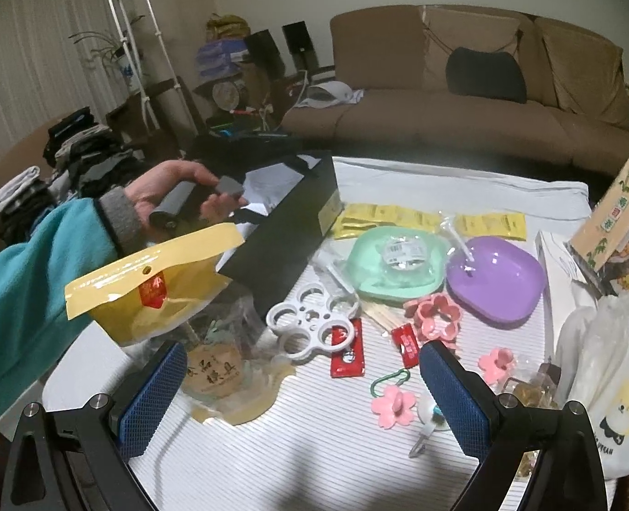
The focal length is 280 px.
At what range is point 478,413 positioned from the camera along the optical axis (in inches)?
2.48

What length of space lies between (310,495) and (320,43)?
6.359 ft

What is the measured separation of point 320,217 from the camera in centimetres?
40.6

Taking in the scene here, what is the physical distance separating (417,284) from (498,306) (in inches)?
3.96

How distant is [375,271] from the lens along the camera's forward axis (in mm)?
330

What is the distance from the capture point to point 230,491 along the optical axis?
7.19 inches

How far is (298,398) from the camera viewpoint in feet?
0.83

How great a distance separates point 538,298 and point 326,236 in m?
0.31

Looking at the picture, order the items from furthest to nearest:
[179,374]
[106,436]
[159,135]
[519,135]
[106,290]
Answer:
[159,135], [519,135], [106,290], [179,374], [106,436]

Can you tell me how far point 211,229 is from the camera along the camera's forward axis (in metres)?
0.20

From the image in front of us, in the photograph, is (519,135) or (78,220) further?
(519,135)

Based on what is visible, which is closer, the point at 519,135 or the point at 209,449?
the point at 209,449

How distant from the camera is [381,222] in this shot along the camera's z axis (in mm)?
402

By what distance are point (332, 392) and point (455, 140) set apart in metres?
0.89

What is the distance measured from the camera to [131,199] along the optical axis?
23.0 centimetres

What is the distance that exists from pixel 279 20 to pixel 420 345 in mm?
1974

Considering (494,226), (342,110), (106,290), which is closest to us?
(106,290)

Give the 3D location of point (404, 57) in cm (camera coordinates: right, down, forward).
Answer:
(45.7, -98.2, 108.8)

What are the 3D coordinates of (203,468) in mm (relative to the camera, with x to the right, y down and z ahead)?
(-107, 211, 203)

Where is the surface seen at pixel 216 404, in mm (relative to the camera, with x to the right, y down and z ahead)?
(-88, 137, 219)

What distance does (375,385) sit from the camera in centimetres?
24.6

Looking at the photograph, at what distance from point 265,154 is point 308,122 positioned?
2.759 feet
